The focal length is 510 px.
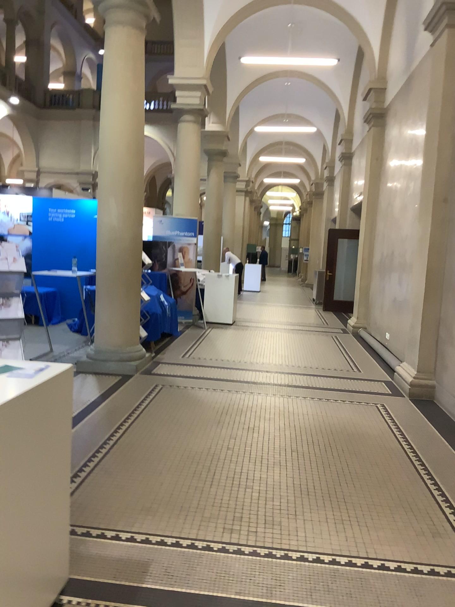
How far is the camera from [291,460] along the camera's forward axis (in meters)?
3.67

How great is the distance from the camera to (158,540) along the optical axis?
2.58m

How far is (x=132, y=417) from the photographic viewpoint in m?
4.37

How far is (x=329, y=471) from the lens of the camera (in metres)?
3.50

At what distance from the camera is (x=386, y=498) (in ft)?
10.4

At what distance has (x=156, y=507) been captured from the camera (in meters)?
2.91

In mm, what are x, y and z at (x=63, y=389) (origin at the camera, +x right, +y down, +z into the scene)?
(-650, 367, 2021)

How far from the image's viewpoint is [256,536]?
2.69 metres

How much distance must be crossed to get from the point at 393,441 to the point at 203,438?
5.03 feet

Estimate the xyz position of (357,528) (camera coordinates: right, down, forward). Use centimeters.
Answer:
(73, 129, 281)

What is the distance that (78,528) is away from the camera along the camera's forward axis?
8.60 ft

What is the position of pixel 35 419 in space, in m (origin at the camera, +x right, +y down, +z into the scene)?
(-0.69, 0.44, 1.83)

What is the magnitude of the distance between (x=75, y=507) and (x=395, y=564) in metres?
1.72

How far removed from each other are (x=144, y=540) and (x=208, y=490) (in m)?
0.65

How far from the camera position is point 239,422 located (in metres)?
4.41
